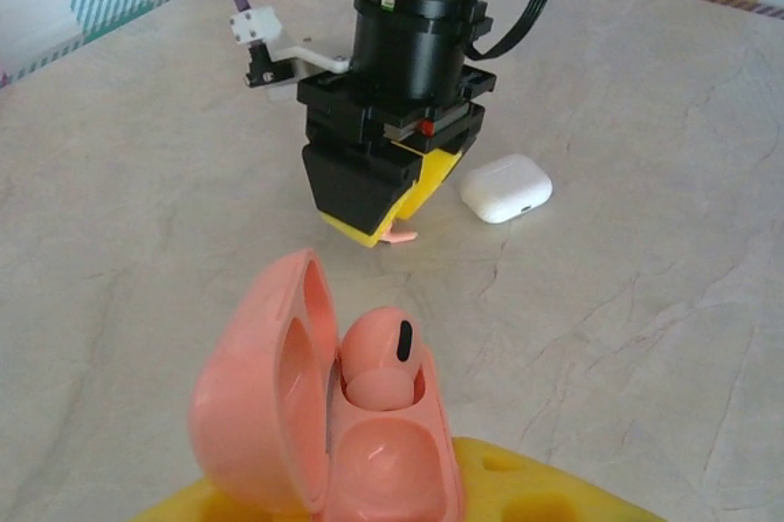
gripper opening for the white case @ <502, 191>: 57 mm.
lens-to-white case @ <502, 191> distance: 357 mm.
range to the salmon-pink charging case @ <373, 476>: 76 mm.
